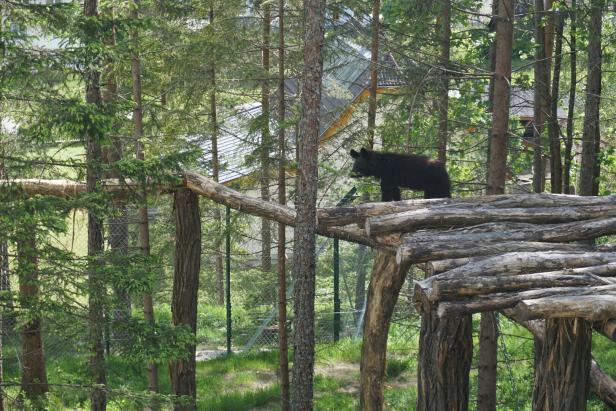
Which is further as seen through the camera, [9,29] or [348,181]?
[348,181]

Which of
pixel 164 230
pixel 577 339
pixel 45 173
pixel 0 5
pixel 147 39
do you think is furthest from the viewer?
pixel 164 230

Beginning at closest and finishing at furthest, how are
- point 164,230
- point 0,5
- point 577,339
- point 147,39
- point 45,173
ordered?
point 577,339 → point 0,5 → point 45,173 → point 147,39 → point 164,230

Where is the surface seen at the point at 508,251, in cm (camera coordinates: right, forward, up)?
(187, 1427, -43)

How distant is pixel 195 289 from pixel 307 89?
15.2ft

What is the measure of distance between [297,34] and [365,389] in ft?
31.5

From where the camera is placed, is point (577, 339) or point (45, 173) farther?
point (45, 173)

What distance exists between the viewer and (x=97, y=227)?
18109mm

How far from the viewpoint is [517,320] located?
40.5 ft

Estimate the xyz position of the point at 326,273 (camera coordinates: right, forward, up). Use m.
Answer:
(0.41, 33.97, -1.51)

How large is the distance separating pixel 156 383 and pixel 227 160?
11739mm

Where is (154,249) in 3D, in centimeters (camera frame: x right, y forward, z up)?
(-362, 3609, -104)

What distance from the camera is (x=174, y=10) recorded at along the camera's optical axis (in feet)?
103

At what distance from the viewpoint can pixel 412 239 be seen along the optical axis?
15.0 meters

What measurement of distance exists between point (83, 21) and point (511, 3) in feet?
26.3

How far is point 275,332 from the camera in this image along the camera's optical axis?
107ft

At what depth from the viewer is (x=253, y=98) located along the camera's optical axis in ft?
111

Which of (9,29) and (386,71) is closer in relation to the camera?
(9,29)

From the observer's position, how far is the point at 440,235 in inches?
593

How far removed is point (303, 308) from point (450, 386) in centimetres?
407

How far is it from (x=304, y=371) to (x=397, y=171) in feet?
17.2

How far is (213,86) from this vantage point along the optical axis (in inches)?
1182

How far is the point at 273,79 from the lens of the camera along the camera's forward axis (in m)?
27.2
